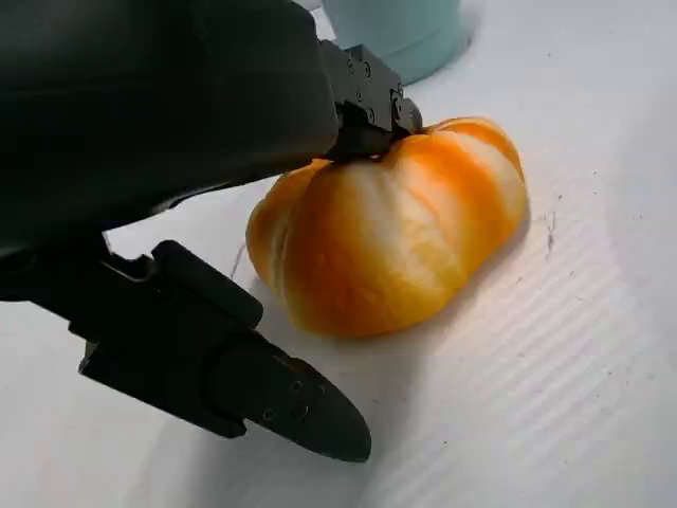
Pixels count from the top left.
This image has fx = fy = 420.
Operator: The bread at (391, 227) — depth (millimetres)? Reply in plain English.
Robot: In camera coordinates, the bread at (391, 227) has a depth of 116 millimetres.
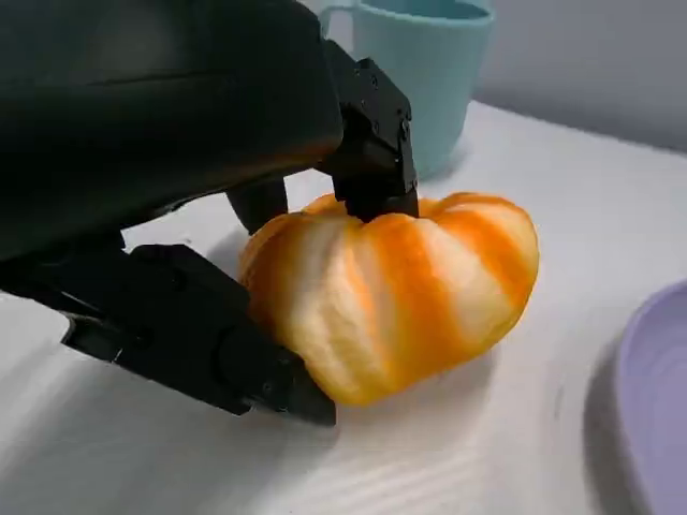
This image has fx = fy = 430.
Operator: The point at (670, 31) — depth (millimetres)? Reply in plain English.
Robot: In camera coordinates, the point at (670, 31) has a depth of 307 millimetres.
